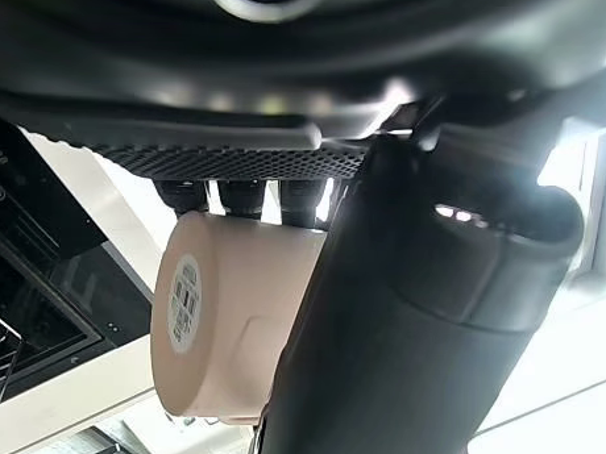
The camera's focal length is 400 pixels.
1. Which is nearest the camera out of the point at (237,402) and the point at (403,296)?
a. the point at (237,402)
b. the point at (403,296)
b
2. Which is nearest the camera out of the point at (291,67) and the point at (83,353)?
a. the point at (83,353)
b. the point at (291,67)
b
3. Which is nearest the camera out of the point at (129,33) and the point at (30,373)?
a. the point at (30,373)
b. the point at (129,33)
b
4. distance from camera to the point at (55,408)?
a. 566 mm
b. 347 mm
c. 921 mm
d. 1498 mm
a
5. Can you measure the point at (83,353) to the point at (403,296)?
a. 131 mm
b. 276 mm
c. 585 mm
c
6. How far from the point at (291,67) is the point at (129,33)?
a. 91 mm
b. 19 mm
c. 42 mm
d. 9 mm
b
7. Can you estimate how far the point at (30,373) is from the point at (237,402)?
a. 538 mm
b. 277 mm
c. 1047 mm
a
